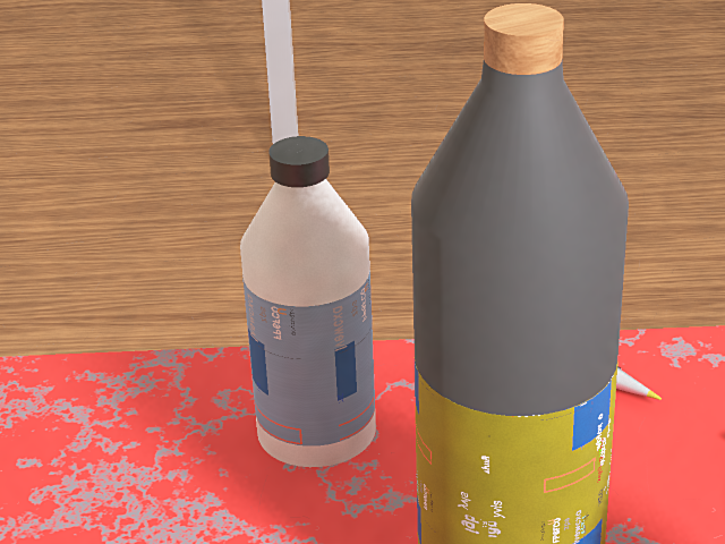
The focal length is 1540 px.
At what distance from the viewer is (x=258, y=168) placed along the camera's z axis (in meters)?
2.637

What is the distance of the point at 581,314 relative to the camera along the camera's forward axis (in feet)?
1.998

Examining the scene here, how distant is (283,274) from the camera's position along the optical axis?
77.9 cm

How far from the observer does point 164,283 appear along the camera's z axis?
2346mm

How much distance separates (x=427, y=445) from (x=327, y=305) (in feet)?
0.463

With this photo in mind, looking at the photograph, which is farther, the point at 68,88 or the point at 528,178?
the point at 68,88

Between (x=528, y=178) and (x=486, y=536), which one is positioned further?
(x=486, y=536)

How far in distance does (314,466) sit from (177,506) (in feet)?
0.255

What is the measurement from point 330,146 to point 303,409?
1891 millimetres

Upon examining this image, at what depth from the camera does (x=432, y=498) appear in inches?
26.83

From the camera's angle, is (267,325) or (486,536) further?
(267,325)

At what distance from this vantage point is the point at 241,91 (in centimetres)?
288.5

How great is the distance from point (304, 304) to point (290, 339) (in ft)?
0.078

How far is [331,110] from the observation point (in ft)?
9.212

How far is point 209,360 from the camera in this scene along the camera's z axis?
0.931 metres

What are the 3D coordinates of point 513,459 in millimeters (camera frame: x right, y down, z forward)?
(63, 78, 642)

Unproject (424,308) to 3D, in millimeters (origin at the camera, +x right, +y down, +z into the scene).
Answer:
(25, 15, 631)

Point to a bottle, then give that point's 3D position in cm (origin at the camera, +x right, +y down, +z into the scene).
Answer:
[308,314], at (-2.8, 2.2, 79.0)
